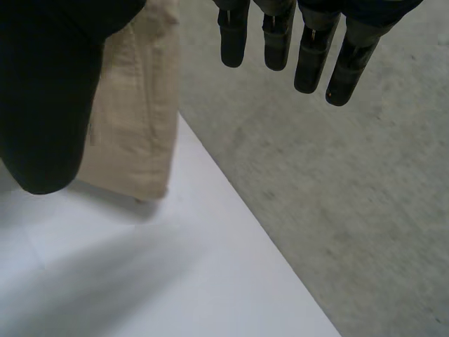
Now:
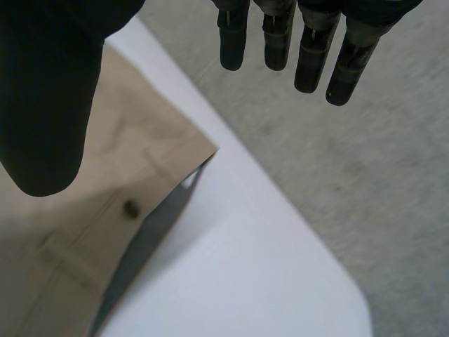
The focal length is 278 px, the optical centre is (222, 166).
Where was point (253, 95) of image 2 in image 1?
[259, 166]
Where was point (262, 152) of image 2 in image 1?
[264, 214]
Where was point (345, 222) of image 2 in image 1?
[335, 283]
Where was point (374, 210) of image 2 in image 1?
[361, 274]
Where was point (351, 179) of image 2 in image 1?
[340, 245]
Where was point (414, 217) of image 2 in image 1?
[396, 285]
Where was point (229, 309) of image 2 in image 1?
out of view
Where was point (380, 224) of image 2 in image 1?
[367, 288]
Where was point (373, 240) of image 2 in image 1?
[361, 302]
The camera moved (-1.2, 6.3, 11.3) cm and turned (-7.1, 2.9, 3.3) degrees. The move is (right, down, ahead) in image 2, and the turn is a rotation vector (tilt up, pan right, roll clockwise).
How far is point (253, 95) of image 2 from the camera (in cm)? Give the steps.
Match in image 1: (259, 166)
Lens distortion: small
With the camera's turn undone = (259, 166) rotated by (7.1, -2.9, -3.3) degrees = (244, 130)
Shift in y = 130 - 95 = 35 px
Pixels from centre = 130 - 166 = -36 px
Depth = (focal length * move down - pixels from centre * move ahead) / shift = (278 * 6.3 - (-36) * 11.3) / 35 = (1751.4 - (-406.8)) / 35 = 2158.2 / 35 = 61.7 cm
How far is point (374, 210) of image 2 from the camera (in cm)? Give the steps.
Match in image 1: (361, 274)
Lens distortion: small
With the camera's turn undone = (361, 274) rotated by (7.1, -2.9, -3.3) degrees = (344, 227)
Shift in x = 344 - 374 = -30 px
Pixels from centre = 344 - 222 = 122 px
Depth = (focal length * move right - pixels from centre * move ahead) / shift = (278 * (-1.2) - 122 * 11.3) / (-30) = (-333.6 - 1378.6) / (-30) = -1712.2 / (-30) = 57.1 cm
